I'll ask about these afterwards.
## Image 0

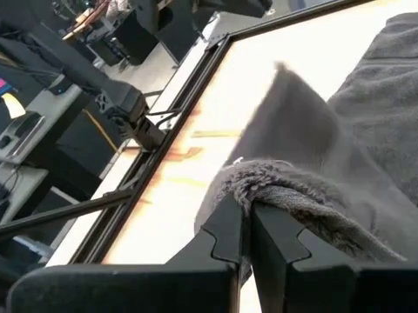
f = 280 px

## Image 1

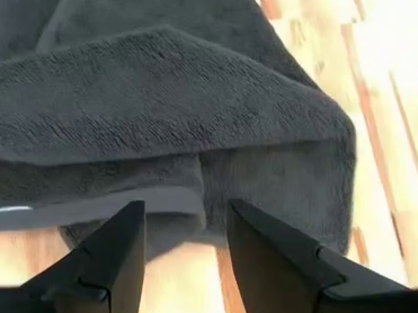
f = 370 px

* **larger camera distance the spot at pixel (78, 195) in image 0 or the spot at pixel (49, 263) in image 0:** The spot at pixel (78, 195) in image 0
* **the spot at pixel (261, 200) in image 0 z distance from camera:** 9.3 cm
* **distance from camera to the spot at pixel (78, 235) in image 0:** 66.3 cm
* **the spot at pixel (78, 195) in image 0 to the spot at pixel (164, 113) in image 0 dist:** 65.1 cm
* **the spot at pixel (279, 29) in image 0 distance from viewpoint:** 67.0 cm
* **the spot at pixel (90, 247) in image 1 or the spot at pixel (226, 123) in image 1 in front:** The spot at pixel (90, 247) in image 1
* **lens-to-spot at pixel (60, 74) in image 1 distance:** 28.6 cm
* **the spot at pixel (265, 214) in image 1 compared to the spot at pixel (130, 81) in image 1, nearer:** The spot at pixel (265, 214) in image 1
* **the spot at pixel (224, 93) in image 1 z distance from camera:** 31.3 cm
